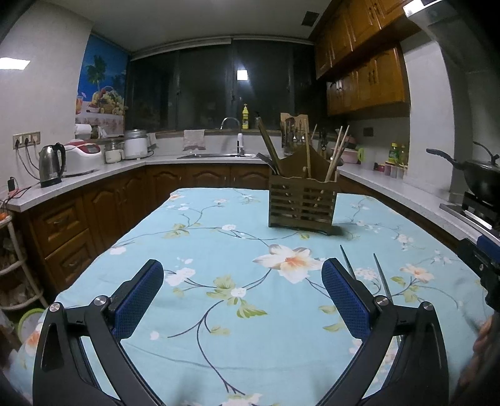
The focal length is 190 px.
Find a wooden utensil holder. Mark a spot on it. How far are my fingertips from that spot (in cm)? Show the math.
Where the fingertips would meet: at (240, 255), depth ~ 13.1 cm
Wooden utensil holder: at (299, 205), depth ~ 39.1 cm
Ahead = object depth - fingertip depth = 39.1 - 13.1 = 26.0 cm
Right of the fingertips ~ 12.2 cm
Down from the fingertips ~ -3.5 cm
Straight-line distance = sqrt(ahead**2 + right**2 + down**2) = sqrt(26.0**2 + 12.2**2 + (-3.5)**2) = 28.9 cm
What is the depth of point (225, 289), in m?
0.236
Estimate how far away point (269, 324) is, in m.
0.180
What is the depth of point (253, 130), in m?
1.816
